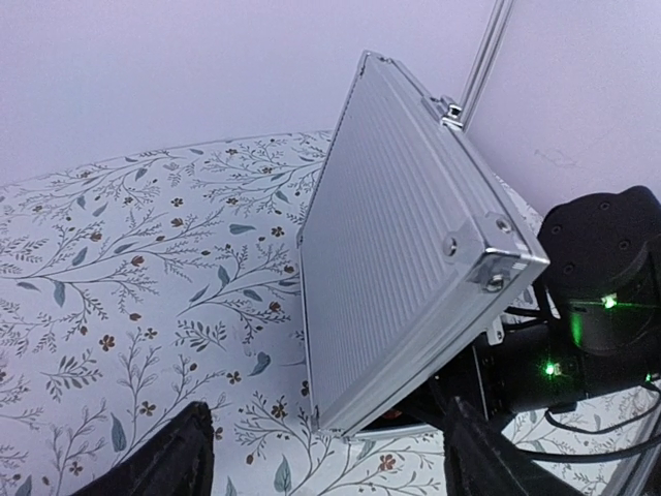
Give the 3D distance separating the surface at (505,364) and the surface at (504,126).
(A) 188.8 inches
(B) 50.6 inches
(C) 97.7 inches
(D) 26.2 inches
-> D
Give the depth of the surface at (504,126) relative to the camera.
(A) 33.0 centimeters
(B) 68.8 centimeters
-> B
